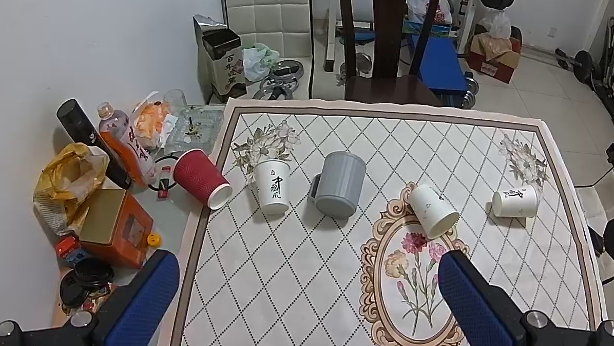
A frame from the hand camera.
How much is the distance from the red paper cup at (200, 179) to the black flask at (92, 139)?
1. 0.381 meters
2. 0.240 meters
2
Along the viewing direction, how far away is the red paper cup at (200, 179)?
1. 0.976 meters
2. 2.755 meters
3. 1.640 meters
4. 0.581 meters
4
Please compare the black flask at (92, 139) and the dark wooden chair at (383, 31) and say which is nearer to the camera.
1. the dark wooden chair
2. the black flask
2
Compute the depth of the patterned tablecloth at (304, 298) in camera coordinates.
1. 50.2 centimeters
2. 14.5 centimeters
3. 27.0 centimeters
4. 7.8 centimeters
1
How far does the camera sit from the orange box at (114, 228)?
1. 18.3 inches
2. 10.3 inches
1
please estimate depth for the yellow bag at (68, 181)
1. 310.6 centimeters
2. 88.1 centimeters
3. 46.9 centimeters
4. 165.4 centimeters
3
